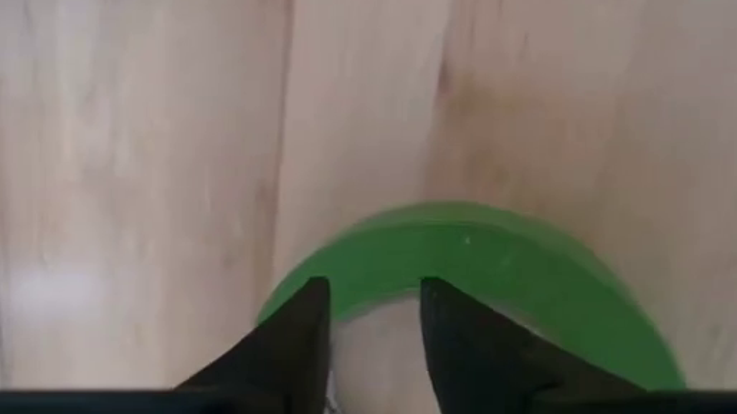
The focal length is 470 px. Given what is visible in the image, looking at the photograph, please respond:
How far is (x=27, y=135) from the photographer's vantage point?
0.170m

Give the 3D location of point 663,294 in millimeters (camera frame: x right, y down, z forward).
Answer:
(80, 24, 131)

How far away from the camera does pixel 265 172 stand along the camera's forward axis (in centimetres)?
15.1

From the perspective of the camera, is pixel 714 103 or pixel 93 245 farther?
pixel 93 245

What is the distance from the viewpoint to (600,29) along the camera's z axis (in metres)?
0.123

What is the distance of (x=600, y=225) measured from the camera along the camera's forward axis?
132 millimetres

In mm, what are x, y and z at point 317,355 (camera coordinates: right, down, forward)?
(-9, 25, 76)

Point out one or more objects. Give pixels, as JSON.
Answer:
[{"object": "green tape ring", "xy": [519, 265]}]

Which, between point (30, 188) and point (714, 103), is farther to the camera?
point (30, 188)

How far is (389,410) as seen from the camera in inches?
6.16

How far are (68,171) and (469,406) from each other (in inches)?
6.56

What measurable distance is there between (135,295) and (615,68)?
0.575ft

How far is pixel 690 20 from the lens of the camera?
0.119 metres

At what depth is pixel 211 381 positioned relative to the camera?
0.058m

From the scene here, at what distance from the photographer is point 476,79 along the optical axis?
0.131 m

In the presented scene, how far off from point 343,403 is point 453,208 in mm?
80

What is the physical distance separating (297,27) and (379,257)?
73 mm

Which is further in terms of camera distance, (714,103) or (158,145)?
(158,145)
